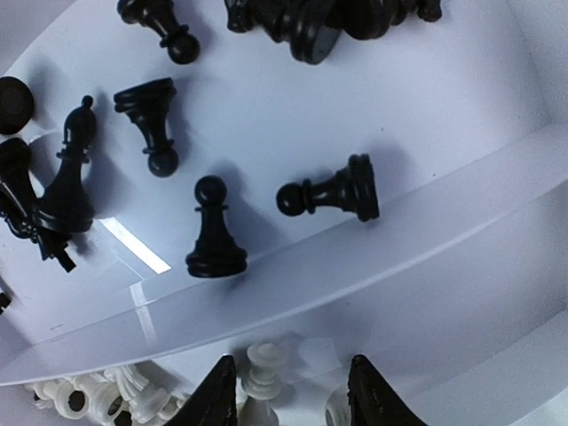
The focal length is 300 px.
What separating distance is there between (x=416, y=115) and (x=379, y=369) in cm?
8.3

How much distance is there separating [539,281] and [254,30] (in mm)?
124

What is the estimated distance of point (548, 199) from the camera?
0.07 meters

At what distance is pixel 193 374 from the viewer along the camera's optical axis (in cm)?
9.5

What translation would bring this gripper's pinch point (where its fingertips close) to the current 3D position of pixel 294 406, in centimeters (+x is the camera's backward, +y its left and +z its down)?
(-0.6, -0.1, 2.0)

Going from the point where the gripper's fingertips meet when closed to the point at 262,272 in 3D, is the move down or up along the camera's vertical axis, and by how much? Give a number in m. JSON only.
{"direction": "up", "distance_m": 0.040}

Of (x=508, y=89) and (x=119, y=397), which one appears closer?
(x=508, y=89)

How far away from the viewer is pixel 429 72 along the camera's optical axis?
0.07 metres

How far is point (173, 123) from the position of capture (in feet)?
0.23

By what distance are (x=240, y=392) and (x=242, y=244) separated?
0.06 m

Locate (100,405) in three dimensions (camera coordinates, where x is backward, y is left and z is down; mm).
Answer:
(-85, 73, 76)

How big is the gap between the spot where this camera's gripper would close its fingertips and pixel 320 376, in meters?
0.01

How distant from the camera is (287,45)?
0.07 m

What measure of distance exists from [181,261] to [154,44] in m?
0.06

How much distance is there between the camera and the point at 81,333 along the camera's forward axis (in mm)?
87

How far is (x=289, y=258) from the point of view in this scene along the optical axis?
2.86 inches

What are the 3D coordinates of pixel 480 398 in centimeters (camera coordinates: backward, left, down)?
(-8.0, -7.0, 6.8)

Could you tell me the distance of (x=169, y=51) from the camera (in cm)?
6.2

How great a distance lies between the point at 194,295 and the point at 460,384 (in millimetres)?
102

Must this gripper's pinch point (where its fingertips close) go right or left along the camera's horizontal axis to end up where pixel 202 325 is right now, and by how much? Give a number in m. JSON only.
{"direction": "left", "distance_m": 0.020}

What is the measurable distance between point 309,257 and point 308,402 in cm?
6.7

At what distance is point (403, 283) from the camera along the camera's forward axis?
0.08 m

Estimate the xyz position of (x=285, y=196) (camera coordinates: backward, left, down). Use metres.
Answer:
(-0.071, 0.001, -0.003)

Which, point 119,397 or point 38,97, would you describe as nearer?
point 38,97
